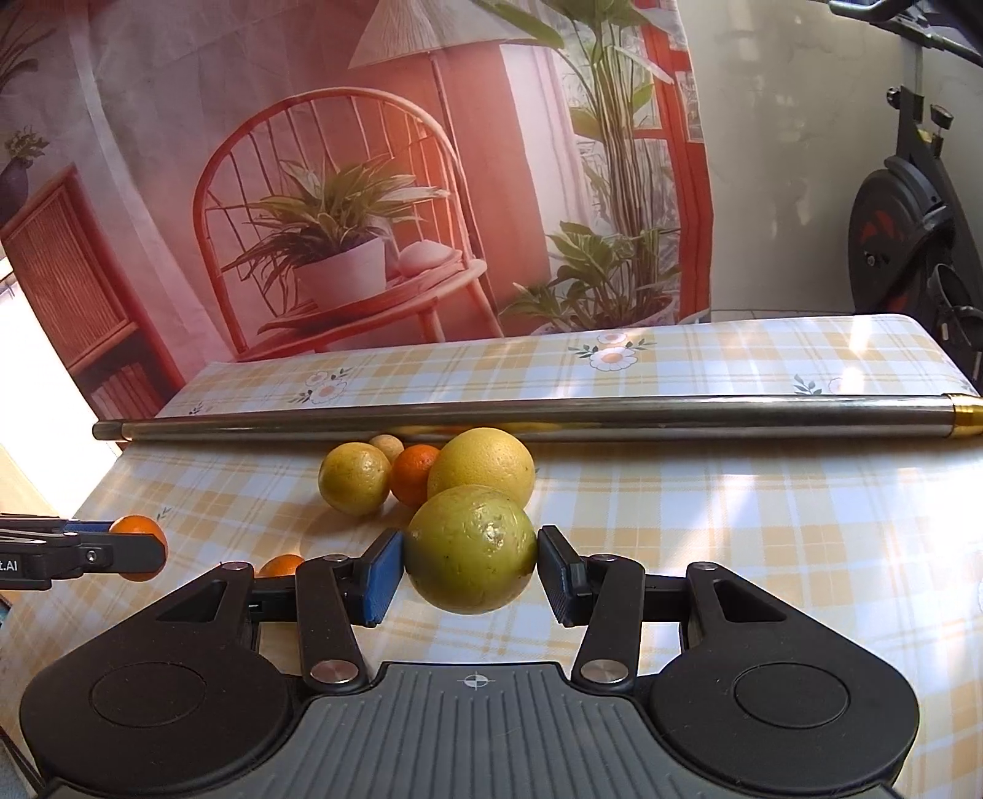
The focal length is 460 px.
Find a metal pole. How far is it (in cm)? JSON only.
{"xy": [779, 414], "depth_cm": 22.6}
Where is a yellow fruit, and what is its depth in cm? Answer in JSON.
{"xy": [483, 456], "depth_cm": 23.2}
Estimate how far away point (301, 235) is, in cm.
59.0
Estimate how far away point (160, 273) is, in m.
0.544
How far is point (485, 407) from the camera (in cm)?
29.6
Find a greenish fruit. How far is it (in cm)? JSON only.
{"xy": [469, 544], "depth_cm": 11.8}
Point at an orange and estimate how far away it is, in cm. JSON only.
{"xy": [411, 467], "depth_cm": 26.5}
